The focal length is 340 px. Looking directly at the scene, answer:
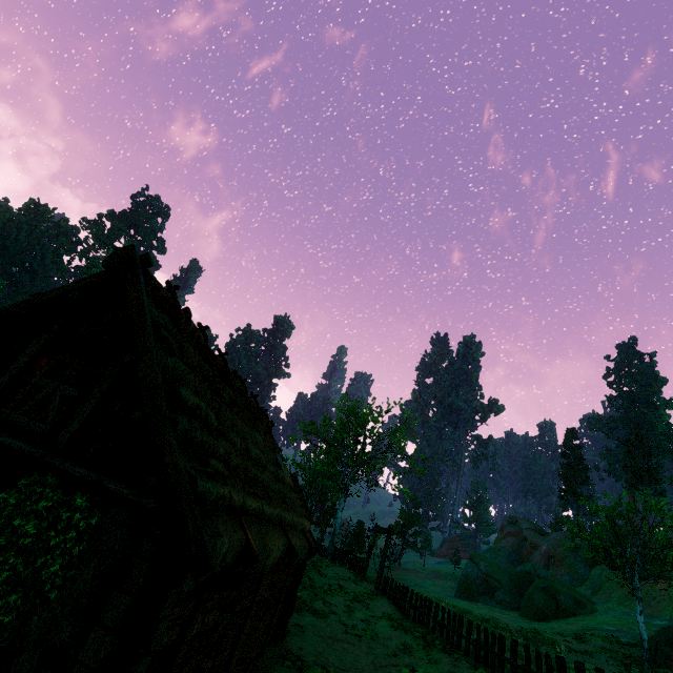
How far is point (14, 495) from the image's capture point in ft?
17.0

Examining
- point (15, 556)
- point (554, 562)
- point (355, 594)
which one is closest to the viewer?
point (15, 556)

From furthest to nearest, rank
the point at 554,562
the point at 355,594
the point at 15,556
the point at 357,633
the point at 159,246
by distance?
the point at 159,246, the point at 554,562, the point at 355,594, the point at 357,633, the point at 15,556

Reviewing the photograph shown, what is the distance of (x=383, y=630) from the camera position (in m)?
15.6

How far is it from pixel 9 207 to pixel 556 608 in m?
118

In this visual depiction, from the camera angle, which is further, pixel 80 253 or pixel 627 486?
pixel 80 253

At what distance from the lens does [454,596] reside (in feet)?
126

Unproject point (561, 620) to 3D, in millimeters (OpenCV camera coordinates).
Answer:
(20599, 26099, 30875)

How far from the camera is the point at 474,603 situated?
36781mm

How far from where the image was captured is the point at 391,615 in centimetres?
1772

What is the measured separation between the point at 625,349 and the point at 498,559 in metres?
54.1

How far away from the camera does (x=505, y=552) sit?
1863 inches

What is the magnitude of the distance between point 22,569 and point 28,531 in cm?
47

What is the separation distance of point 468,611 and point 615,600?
1803 cm

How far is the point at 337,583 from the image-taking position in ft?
71.7

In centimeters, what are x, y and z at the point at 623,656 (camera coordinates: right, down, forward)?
(1853, 2071, 2177)

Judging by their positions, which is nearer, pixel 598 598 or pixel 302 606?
pixel 302 606

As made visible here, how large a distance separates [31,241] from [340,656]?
276ft

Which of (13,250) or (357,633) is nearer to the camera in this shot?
(357,633)

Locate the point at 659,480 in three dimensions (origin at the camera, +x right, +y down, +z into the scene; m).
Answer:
(44.65, 19.82, 46.47)

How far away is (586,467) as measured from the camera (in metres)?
53.3

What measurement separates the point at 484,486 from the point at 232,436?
268 feet

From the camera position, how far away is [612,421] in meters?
67.1
